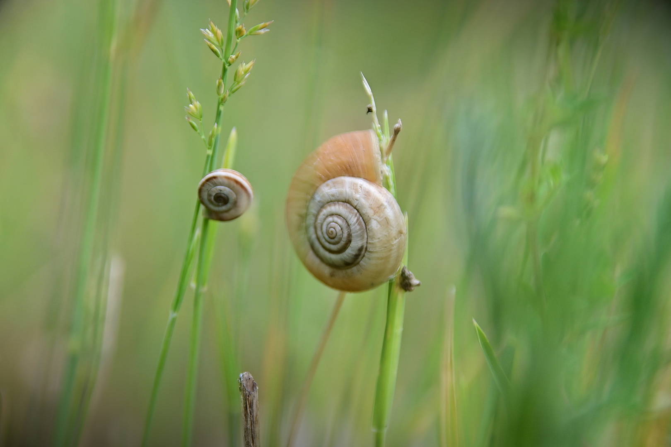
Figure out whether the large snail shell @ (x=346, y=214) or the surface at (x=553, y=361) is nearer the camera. the surface at (x=553, y=361)
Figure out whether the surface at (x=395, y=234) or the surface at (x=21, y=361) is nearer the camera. the surface at (x=395, y=234)
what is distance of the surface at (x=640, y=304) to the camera 3.8 centimetres
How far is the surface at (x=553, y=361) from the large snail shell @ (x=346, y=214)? 2.8 centimetres
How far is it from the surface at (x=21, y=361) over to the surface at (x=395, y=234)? 6.7 centimetres
